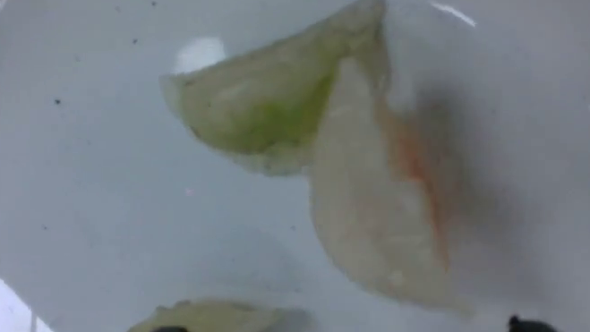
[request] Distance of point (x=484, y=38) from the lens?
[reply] The distance between the lens and point (x=484, y=38) is 15.0 cm.
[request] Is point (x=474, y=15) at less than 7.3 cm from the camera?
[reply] No
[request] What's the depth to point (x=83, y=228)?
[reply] Looking through the camera, point (x=83, y=228) is about 18.6 cm away.
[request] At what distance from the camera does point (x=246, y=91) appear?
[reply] The distance from the camera to point (x=246, y=91) is 16.5 cm.
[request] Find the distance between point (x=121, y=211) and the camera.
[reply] The distance between the lens and point (x=121, y=211) is 18.2 cm.
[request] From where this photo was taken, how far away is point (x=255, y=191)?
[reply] Point (x=255, y=191) has a depth from the camera of 17.2 cm.
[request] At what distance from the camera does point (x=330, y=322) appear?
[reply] From the lens, point (x=330, y=322) is about 17.1 cm away.
